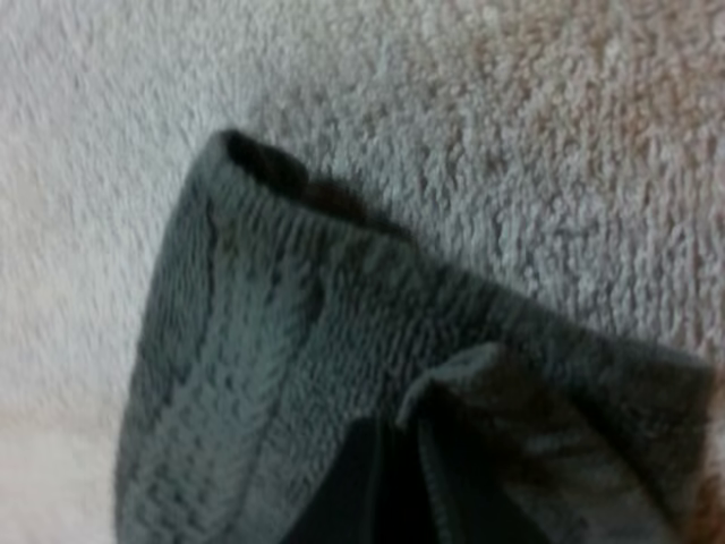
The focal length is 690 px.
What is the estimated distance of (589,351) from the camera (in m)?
0.116

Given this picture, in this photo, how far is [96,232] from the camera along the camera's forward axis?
21.8 centimetres

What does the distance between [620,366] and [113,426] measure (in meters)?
0.188

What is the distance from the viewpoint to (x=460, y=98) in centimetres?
14.1

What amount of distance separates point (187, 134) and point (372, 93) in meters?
0.059

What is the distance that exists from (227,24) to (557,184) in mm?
89

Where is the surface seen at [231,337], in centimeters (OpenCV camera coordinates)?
(-2.8, 1.1, 14.1)

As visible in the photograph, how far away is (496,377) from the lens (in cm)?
11.3

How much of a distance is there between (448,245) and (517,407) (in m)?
0.049

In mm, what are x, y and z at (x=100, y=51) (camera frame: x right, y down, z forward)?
(-75, -64, 193)

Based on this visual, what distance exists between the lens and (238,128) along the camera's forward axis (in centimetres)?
17.5

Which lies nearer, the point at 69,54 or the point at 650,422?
the point at 650,422

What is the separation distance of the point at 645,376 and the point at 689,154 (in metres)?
0.040

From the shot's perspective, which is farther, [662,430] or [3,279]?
[3,279]

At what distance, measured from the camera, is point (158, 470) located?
0.533 feet

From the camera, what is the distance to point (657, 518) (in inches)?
4.74

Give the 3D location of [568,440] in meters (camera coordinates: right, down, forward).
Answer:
(0.033, 0.026, 0.115)

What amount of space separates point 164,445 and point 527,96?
11.0 cm

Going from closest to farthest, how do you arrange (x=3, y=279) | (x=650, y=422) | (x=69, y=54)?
(x=650, y=422)
(x=69, y=54)
(x=3, y=279)

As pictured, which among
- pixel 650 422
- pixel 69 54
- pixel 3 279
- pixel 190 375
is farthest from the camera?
pixel 3 279

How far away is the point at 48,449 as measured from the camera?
274 mm

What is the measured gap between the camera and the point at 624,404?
0.380 feet

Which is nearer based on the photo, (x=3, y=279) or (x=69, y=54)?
(x=69, y=54)
